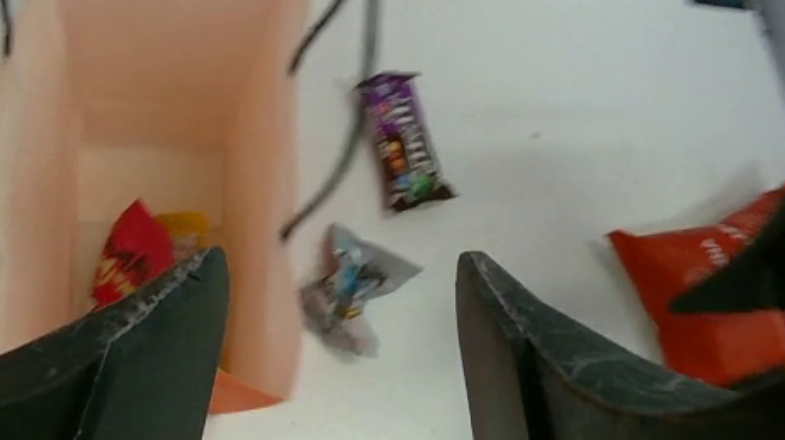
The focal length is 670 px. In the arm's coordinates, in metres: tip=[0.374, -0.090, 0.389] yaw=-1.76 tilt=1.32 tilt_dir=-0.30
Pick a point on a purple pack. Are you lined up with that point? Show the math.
Purple pack: at (415, 182)
Going straight down, the gripper lands at: (161, 410)
Error right in the image ~ 0.185 m
Error up in the image ~ 0.189 m
Image right, in the arm's axes = (cos(yaw), sin(yaw)) = (cos(-1.76), sin(-1.76)) = (-0.188, -0.982)
Image up, in the arm's axes = (-sin(yaw), cos(yaw)) = (0.982, -0.188)
Move = error right * image right + error up * image up = 0.185 * (-0.188, -0.982) + 0.189 * (0.982, -0.188) = (0.151, -0.217) m
Target = tip + move = (0.374, -0.090) + (0.151, -0.217) = (0.525, -0.307) m
Length of the move = sqrt(0.151**2 + (-0.217)**2) = 0.264 m
Lined up (within 0.02 m)? 0.264 >= 0.02, so no
